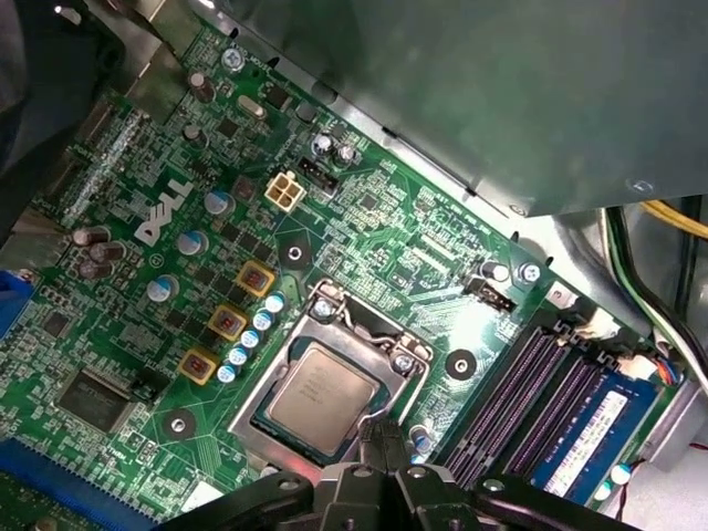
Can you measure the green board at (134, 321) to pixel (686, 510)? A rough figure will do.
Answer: Around 9 in
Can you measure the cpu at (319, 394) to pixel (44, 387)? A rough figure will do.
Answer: Around 4 in
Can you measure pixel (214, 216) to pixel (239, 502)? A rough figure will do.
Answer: Around 4 in
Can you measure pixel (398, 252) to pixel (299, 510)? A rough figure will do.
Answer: Around 4 in
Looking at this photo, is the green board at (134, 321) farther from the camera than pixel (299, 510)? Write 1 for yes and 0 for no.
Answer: 1
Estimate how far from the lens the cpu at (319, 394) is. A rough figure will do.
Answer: Around 6 in
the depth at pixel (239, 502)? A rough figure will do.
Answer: Around 4 in
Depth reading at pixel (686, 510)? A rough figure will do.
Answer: Around 7 in
